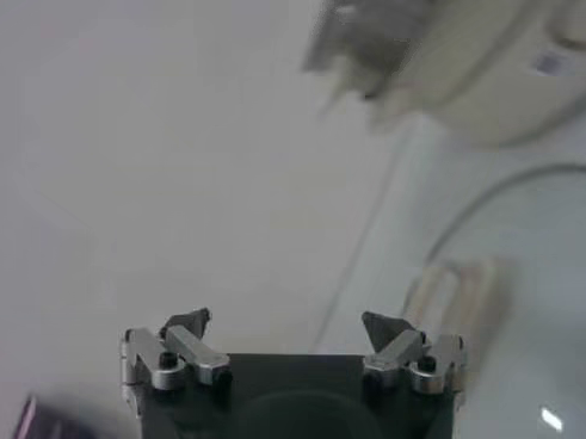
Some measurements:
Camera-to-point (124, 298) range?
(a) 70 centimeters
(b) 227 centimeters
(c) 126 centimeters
(a)
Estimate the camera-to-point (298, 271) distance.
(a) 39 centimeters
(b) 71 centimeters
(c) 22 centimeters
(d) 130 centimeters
(b)
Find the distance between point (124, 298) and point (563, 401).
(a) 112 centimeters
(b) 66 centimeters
(b)
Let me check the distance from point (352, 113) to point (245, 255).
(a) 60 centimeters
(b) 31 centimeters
(b)
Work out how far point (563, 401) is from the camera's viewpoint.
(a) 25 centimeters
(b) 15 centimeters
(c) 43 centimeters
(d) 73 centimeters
(a)
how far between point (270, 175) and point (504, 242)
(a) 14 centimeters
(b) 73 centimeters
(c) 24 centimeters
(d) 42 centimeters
(d)
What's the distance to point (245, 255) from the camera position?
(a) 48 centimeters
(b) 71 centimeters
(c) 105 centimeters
(b)
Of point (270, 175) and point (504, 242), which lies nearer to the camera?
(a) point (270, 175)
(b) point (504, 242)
(b)
